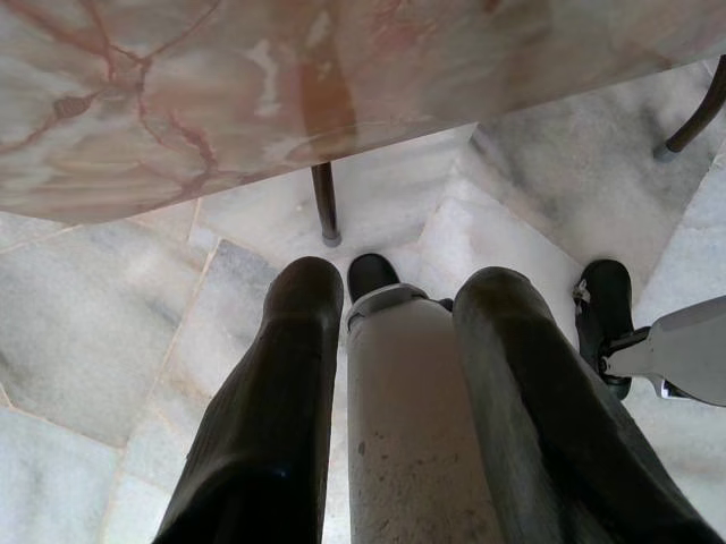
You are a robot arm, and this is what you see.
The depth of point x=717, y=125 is 0.624 m.
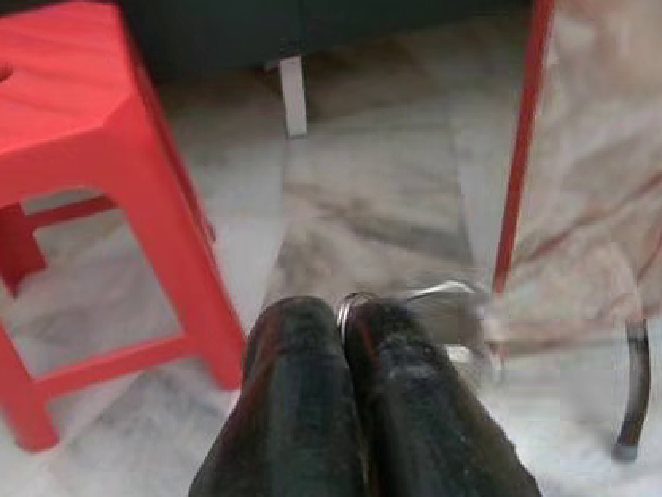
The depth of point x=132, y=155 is 0.605 m.
